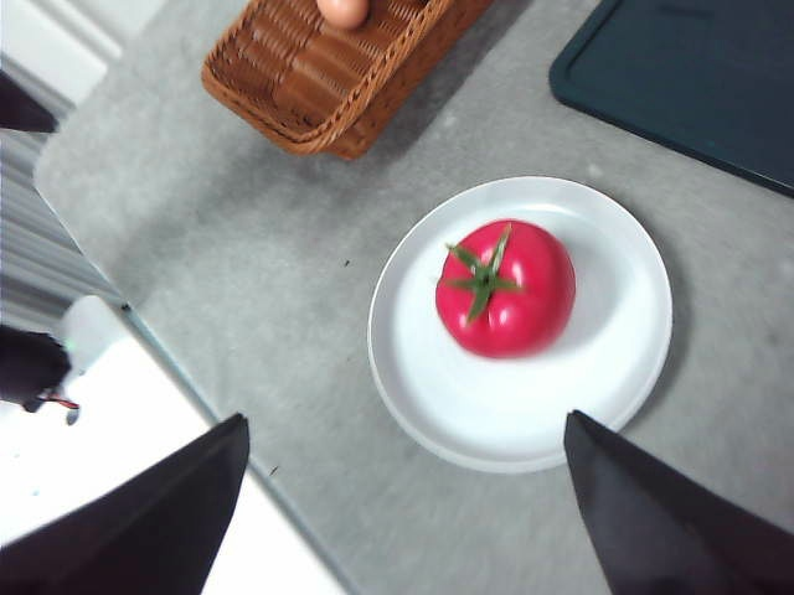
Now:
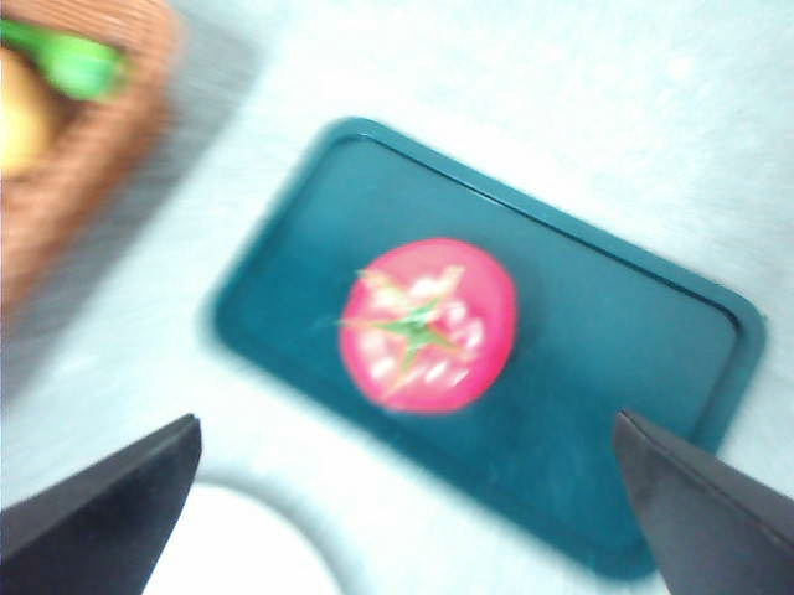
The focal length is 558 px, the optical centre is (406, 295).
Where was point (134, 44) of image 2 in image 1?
out of view
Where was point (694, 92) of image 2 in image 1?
out of view
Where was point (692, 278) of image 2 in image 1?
out of view
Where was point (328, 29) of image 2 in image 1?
out of view
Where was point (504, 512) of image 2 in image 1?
out of view
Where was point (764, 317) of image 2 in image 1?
out of view
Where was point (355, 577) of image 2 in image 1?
[676, 242]
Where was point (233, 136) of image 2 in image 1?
out of view
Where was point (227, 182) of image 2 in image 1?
out of view
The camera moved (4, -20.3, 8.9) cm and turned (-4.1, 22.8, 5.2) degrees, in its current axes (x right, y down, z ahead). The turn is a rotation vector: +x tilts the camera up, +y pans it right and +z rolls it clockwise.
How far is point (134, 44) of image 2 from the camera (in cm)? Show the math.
Same point in image 1: out of view, so can't triangulate
Depth by eye ≈ 28.5 cm
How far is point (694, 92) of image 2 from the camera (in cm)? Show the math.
Same point in image 1: out of view, so can't triangulate
Depth by eye ≈ 32.6 cm
